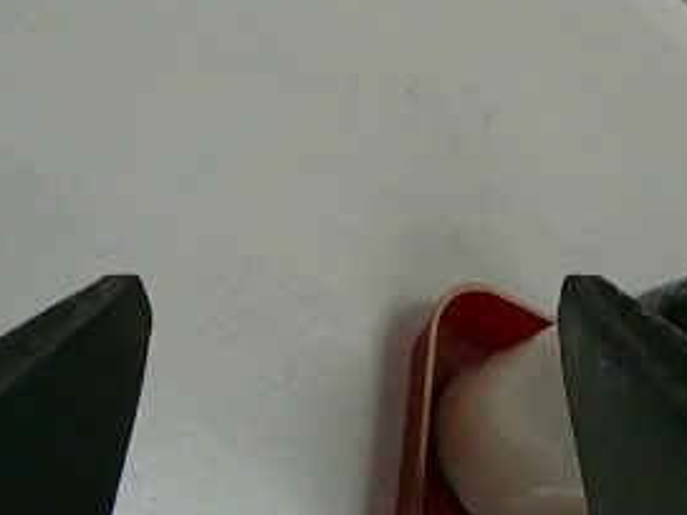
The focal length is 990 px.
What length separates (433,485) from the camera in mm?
343

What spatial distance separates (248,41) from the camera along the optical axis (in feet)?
1.237

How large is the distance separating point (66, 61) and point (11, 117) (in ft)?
0.101

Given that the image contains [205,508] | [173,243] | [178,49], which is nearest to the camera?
[205,508]

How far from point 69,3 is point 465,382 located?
19.0 centimetres

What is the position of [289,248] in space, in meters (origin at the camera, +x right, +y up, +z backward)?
(-0.019, 0.004, -0.349)

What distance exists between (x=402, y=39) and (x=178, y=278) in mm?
173

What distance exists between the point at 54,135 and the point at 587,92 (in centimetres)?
29.6

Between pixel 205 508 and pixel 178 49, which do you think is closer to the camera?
pixel 205 508

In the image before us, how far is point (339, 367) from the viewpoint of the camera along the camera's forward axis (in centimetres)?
34.3

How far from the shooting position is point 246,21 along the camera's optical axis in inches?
14.95

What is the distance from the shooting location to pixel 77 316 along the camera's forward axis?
4.85 inches

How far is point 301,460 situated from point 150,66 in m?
0.144

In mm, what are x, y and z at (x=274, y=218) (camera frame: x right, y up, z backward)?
(-24, 14, -350)

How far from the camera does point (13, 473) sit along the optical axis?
0.101 m

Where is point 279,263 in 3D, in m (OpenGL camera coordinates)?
(-0.022, -0.002, -0.344)

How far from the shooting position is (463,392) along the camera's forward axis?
1.149ft

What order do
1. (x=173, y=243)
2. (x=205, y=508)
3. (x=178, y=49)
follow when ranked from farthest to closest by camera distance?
(x=178, y=49), (x=173, y=243), (x=205, y=508)

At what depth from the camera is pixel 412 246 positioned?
385mm

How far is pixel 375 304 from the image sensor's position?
1.191 feet

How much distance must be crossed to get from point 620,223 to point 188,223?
23.7cm

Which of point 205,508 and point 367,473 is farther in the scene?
point 367,473
